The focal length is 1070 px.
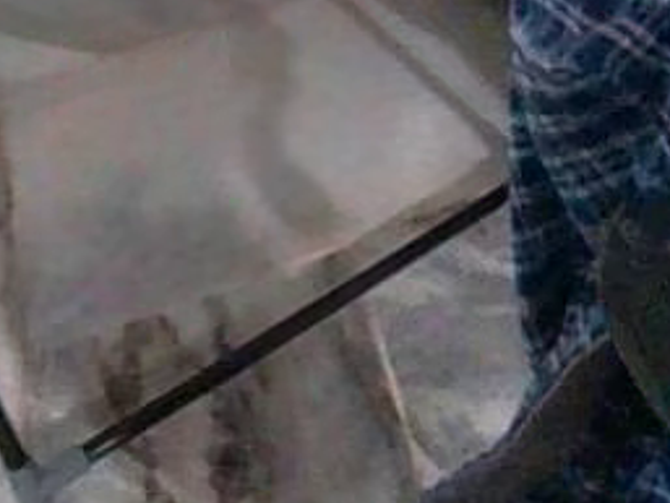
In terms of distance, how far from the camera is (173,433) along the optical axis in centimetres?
80.7

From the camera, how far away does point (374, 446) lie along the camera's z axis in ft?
2.67

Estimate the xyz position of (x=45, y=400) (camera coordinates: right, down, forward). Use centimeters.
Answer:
(-22.3, 11.4, 81.3)

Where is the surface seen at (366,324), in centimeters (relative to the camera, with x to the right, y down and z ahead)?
(2.4, 5.7, 86.5)

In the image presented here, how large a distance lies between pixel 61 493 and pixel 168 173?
29.3 cm

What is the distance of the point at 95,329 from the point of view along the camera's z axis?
0.84 meters

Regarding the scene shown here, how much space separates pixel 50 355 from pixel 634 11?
0.71 metres

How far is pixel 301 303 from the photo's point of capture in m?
0.87

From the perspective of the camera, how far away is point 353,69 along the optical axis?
3.304 feet

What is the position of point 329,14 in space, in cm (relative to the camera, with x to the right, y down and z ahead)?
(-0.5, -23.7, 104.3)

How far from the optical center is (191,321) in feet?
2.81

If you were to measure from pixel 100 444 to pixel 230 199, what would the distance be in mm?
244

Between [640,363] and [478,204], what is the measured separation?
0.83 m

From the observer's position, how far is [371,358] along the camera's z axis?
85.0 centimetres

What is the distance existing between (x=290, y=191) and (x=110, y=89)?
201 millimetres

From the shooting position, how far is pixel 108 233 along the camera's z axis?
2.924 feet

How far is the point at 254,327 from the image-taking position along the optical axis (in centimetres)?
85.8

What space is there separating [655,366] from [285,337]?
0.76 metres
